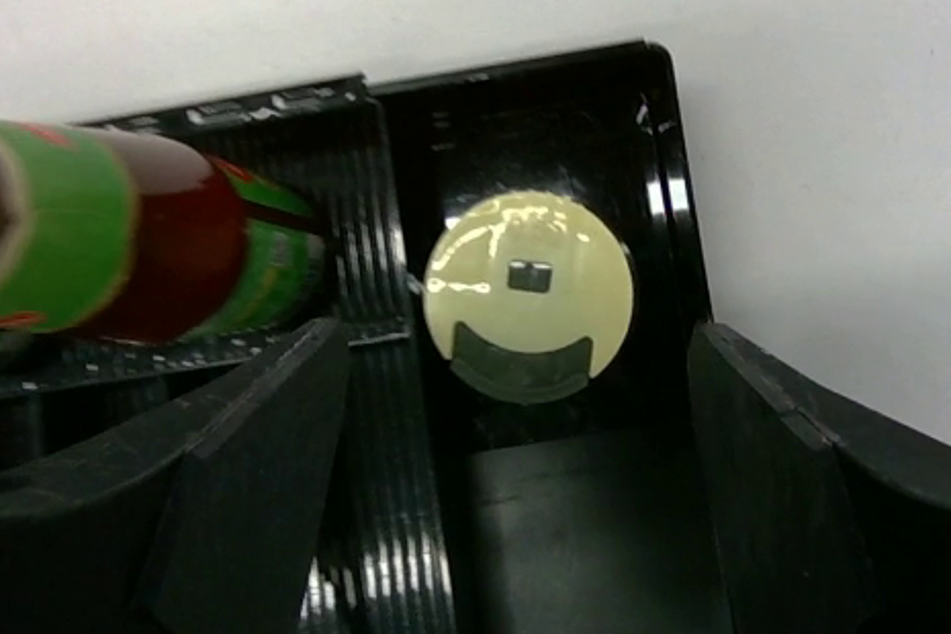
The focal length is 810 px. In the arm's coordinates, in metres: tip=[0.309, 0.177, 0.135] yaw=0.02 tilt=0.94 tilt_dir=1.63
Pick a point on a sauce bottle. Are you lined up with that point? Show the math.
Sauce bottle: at (33, 228)
Going straight down, the gripper lands at: (524, 330)
Error right in the picture ≈ -0.082 m
Error up in the picture ≈ 0.020 m
Picture right, in the arm's axes = (cos(yaw), sin(yaw)) = (cos(0.02), sin(0.02)) = (1.000, 0.020)
Picture up, in the arm's axes = (-sin(yaw), cos(yaw)) = (-0.020, 1.000)
Move = error right * picture right + error up * picture up = -0.082 * (1.000, 0.020) + 0.020 * (-0.020, 1.000) = (-0.082, 0.018) m
Target = tip + move = (0.309, 0.177) + (-0.082, 0.018) = (0.227, 0.195) m
Distance to move = sqrt((-0.082)^2 + 0.018^2) = 0.084 m
Lined up (within 0.02 m)? 0.084 >= 0.02, so no
